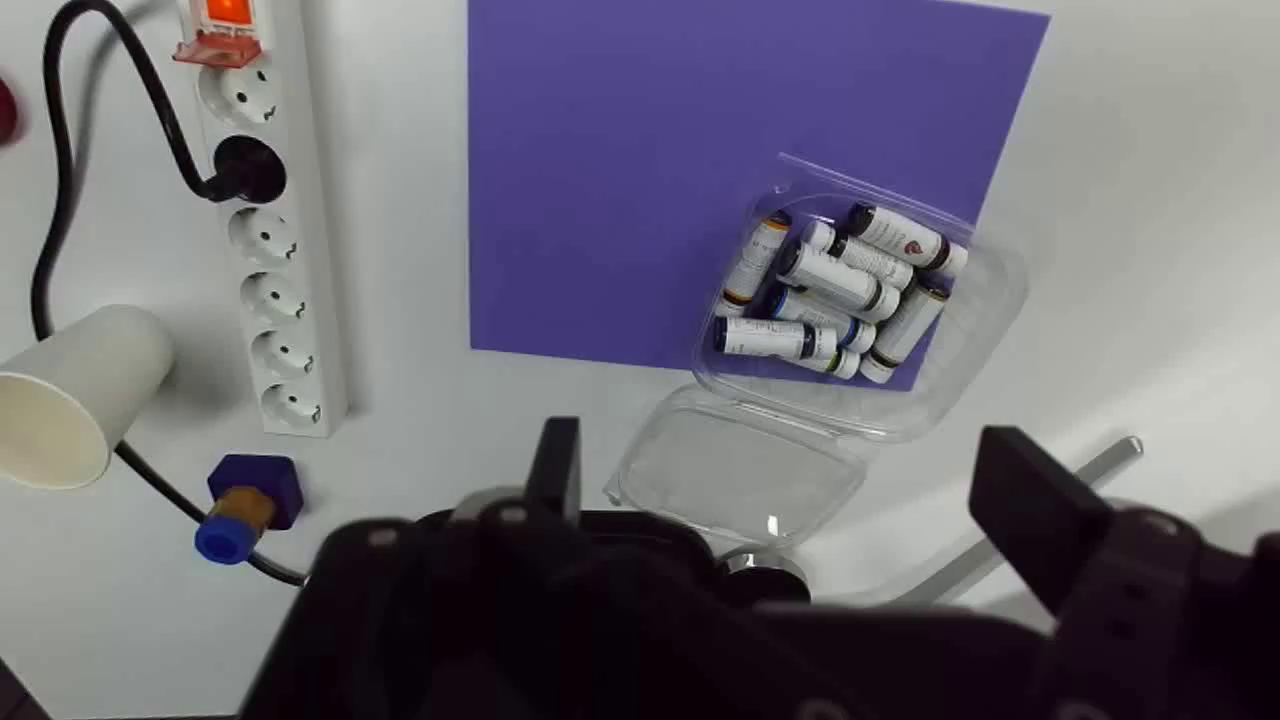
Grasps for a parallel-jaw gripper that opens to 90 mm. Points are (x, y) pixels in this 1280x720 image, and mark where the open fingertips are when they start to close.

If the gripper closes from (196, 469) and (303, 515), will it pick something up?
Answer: No

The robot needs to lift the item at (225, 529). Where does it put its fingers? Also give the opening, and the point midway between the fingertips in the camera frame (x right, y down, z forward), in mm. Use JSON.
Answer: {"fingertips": [[199, 499], [279, 535]], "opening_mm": 62, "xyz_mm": [-308, 118, 560]}

